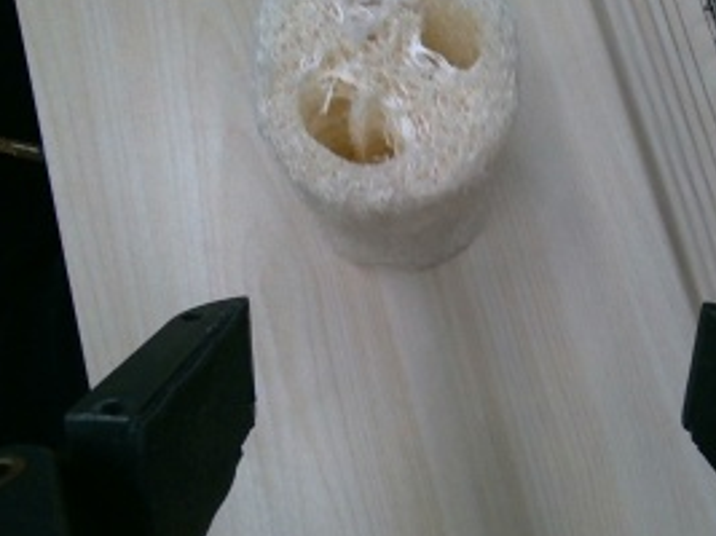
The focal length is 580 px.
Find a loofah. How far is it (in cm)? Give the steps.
Pixel: (387, 38)
Opposite edges: (258, 116), (510, 116)
Size in the image = 510 - 258 = 252 px
Actual size ≈ 5.5 cm
Distance = focal length × actual size / size in the image = 580 × 5.5 / 252 = 12.7 cm
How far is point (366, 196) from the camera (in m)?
0.127
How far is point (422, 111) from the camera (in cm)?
12.7
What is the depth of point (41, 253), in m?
0.312
